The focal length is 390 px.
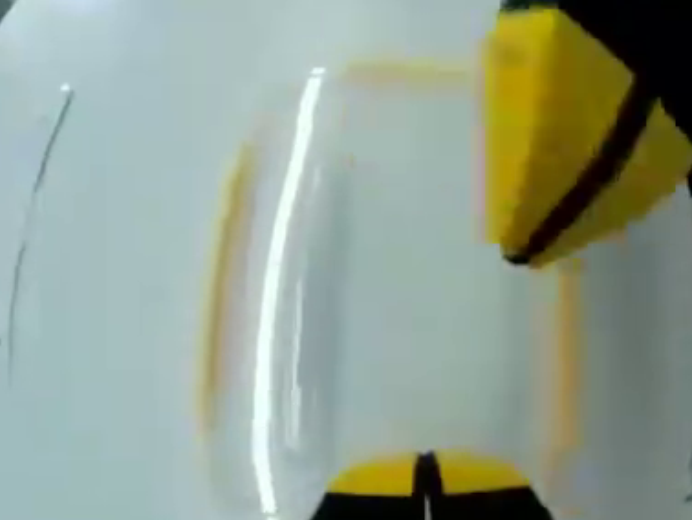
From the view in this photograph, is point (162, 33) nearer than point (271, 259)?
No

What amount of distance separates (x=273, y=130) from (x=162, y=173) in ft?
0.292

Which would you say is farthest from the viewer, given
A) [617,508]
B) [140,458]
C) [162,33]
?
[162,33]

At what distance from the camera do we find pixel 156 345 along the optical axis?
0.736 ft

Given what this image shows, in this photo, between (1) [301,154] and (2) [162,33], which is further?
(2) [162,33]

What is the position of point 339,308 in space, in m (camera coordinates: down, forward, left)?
(0.026, 0.210, 0.004)

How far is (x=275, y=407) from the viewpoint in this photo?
0.203 metres

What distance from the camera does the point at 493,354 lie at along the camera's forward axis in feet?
0.625

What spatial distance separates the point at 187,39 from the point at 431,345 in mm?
325

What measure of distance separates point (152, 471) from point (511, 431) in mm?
228

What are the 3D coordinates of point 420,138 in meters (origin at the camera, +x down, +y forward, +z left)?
(-0.075, 0.226, -0.044)

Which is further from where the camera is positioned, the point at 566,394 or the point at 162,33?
the point at 162,33

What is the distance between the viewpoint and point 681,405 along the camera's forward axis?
160 millimetres

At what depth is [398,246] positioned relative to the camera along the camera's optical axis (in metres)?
0.213

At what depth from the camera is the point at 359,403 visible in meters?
0.196

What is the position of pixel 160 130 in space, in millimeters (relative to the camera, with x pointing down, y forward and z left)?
(-98, 264, 148)

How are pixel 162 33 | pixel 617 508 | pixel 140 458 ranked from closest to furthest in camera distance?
pixel 617 508, pixel 140 458, pixel 162 33

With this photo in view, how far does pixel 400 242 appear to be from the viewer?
0.213 meters

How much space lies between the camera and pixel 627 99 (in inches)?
2.10

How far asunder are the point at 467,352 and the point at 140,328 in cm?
20.6

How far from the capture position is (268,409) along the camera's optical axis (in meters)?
0.204

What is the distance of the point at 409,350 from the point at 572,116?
16.0 centimetres

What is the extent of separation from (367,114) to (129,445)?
274 mm
